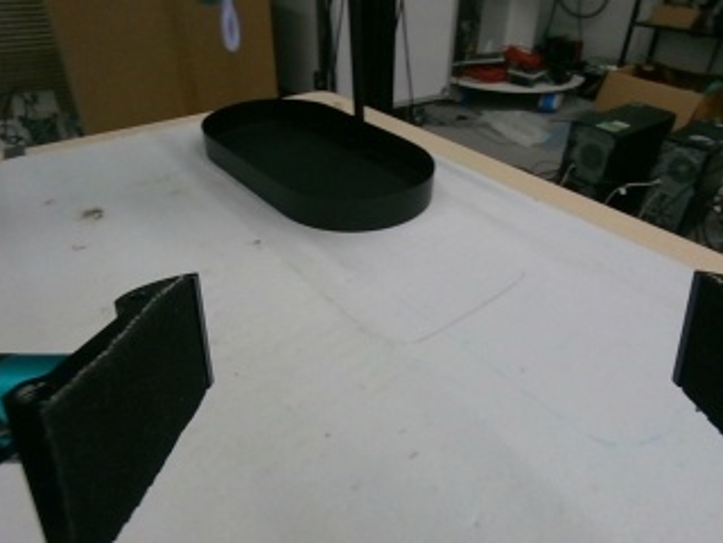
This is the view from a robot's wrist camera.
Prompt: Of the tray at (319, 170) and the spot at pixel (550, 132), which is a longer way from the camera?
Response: The spot at pixel (550, 132)

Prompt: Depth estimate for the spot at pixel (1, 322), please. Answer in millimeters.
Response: 324 millimeters

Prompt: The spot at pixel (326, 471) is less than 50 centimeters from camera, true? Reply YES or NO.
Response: YES

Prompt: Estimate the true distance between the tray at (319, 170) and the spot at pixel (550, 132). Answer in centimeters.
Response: 227.4 centimeters

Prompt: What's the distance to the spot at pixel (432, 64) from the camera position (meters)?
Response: 2.479 meters

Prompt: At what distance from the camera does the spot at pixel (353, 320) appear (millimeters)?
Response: 322 millimeters

